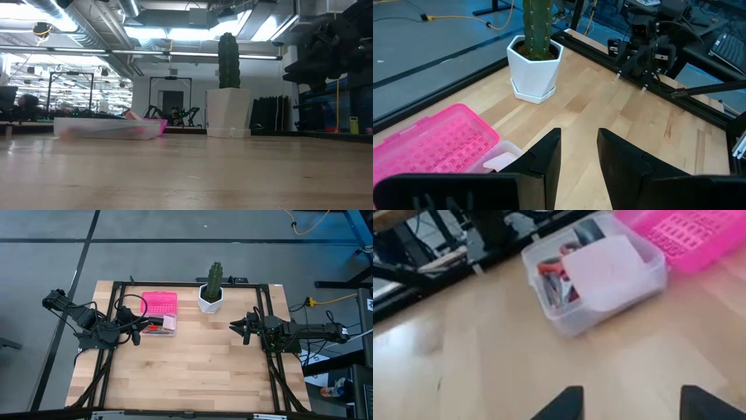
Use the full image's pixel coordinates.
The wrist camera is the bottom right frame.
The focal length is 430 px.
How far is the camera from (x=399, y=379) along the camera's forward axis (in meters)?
0.54

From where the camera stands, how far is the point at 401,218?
2.08 metres

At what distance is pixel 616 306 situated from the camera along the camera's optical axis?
0.43 meters

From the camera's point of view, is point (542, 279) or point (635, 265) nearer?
point (635, 265)

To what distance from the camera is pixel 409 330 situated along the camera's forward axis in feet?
2.17

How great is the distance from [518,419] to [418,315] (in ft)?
1.25

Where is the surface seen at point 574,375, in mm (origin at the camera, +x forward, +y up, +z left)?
(386, -55, -14)

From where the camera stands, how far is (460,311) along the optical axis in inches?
24.96

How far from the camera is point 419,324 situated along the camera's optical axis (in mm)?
659

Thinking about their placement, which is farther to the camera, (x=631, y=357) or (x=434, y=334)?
(x=434, y=334)

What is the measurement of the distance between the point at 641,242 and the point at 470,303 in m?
0.29

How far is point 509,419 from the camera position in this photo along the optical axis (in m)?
0.38

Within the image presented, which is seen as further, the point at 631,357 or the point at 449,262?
the point at 449,262

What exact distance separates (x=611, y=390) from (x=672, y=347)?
0.214 feet

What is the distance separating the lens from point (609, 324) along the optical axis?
0.43 meters

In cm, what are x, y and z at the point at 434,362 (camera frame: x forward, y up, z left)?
(53.3, -5.9, 15.1)

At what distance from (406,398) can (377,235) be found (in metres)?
1.86
